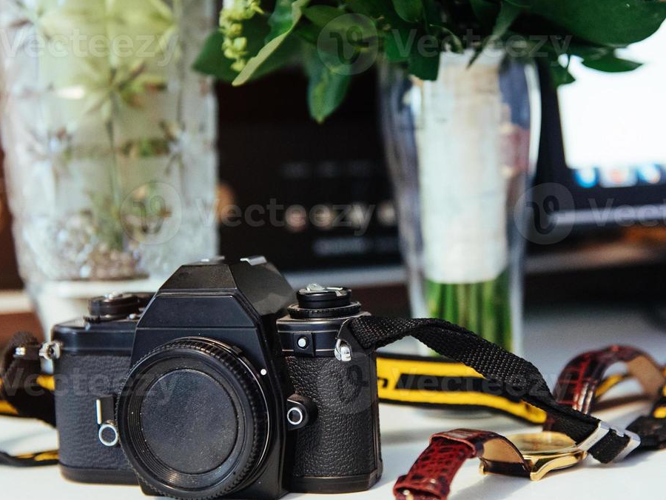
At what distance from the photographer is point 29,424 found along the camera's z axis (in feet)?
2.01

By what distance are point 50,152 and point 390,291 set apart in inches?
11.3

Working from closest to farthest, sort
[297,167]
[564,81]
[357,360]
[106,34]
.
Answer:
[357,360] < [564,81] < [106,34] < [297,167]

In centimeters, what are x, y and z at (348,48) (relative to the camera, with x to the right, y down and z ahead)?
(1, -12, 53)

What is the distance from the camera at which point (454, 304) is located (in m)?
0.56

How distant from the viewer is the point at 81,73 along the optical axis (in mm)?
639

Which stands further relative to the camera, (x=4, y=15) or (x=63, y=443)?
(x=4, y=15)

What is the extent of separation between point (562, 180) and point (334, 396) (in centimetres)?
31

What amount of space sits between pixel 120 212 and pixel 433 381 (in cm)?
27

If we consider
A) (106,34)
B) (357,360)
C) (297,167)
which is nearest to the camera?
(357,360)

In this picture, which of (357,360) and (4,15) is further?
(4,15)

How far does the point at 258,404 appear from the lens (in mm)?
407

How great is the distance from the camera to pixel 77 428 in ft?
1.54

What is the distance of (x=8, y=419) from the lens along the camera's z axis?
2.05ft

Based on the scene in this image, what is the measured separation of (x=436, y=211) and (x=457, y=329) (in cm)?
13

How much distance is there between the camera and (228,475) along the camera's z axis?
16.3 inches

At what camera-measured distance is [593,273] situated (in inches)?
33.1

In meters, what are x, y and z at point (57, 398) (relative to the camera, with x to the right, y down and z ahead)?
(-0.15, 0.08, 0.48)

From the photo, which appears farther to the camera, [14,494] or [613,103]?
[613,103]

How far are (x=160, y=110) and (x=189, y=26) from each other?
7 cm

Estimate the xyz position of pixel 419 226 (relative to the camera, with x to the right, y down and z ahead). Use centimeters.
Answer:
(6, -2, 58)

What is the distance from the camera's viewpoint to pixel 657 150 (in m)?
0.65

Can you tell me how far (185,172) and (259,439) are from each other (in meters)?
0.31
